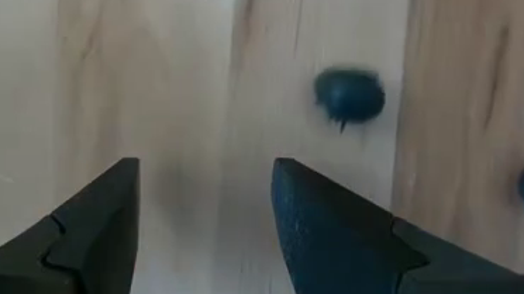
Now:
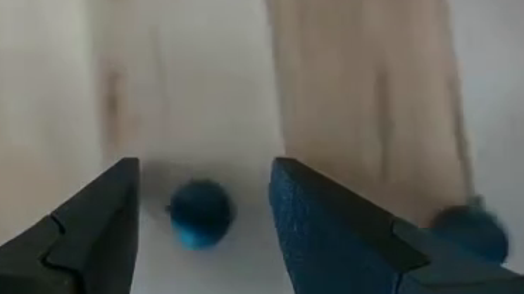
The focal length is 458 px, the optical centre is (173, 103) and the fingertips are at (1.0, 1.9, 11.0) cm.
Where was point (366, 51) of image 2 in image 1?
[496, 6]
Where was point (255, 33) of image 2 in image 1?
out of view
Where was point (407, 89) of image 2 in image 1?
out of view
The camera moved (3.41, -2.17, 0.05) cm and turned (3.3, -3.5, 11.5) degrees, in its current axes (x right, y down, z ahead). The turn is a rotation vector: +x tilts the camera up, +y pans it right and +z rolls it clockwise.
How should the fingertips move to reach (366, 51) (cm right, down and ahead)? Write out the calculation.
In image 1: (496, 6)
Lens distortion: small
Without the rotation = (496, 6) rotated by (-3.3, 3.5, -11.5) degrees = (510, -37)
Shift in x = 510 - 366 = 144 px
Pixels from centre = 510 - 173 = 337 px
Depth = (focal length * move right - pixels from centre * move ahead) / shift = (458 * 3.41 - 337 * 0.05) / 144 = (1561.78 - 16.85) / 144 = 1544.93 / 144 = 10.7 cm
Right of the camera = (x - centre x) * depth / focal length = (366 - 173) * 10.7 / 458 = 4.5 cm
Down from the camera = (y - centre y) * depth / focal length = (51 - 103) * 10.7 / 458 = -1.2 cm
Offset = (right, down, depth) - fingertips = (4.5, -1.2, 10.7) - (1.0, 1.9, 11.0) = (3.5, -3.1, -0.3) cm
Would closing now pinch that exact spot? no
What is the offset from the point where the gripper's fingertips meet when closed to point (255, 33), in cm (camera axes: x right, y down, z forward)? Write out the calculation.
In image 1: out of view, so can't triangulate
Depth ~ 10.7 cm
Right of the camera = (x - centre x) * depth / focal length = (255 - 173) * 10.7 / 458 = 1.9 cm
Down from the camera = (y - centre y) * depth / focal length = (33 - 103) * 10.7 / 458 = -1.6 cm
Offset = (right, down, depth) - fingertips = (1.9, -1.6, 10.7) - (1.0, 1.9, 11.0) = (0.9, -3.5, -0.3) cm
Would closing now pinch that exact spot? no
